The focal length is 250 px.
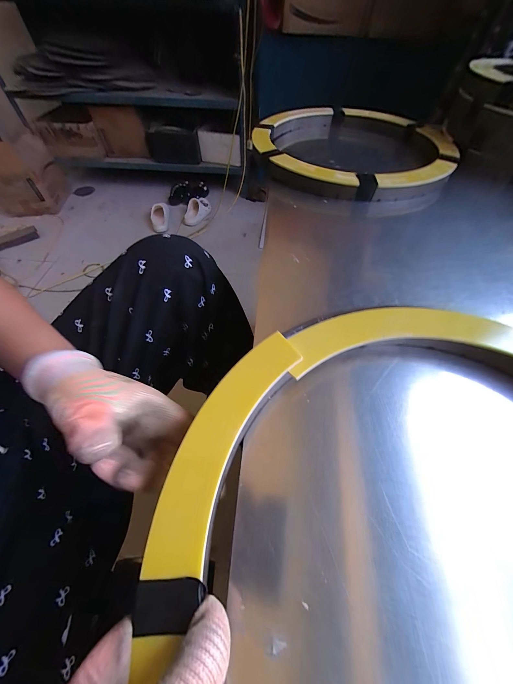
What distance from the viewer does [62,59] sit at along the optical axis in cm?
130.8

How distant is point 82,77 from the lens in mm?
1319

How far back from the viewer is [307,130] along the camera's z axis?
0.539 m

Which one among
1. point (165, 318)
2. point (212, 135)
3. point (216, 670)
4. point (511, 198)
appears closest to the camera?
point (216, 670)

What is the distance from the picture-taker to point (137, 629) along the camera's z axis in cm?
11.3

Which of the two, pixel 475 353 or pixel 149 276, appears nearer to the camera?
pixel 475 353

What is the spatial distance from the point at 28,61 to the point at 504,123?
7.179 ft

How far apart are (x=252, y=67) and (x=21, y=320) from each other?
157.0 cm

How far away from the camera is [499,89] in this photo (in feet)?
1.232

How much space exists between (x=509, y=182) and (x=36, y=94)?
2216mm

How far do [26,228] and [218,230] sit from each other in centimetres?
111.7

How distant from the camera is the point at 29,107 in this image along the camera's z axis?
4.643ft

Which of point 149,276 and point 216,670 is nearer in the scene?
point 216,670

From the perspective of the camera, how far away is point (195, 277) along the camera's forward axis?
326 millimetres

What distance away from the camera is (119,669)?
0.335ft

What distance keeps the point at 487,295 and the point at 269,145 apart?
38.8 centimetres

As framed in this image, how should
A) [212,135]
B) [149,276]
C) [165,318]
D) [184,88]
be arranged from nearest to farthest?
[149,276]
[165,318]
[184,88]
[212,135]

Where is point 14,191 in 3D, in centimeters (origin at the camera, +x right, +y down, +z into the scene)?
(-140.2, -87.1, 144.8)

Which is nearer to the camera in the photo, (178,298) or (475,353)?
(475,353)

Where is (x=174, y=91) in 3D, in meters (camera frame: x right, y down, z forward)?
(-0.432, -1.322, 1.320)

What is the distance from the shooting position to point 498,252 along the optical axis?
30.4 cm

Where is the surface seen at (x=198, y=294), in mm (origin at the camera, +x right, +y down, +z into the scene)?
(-78, -64, 336)

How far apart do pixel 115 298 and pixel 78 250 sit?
6.112 ft
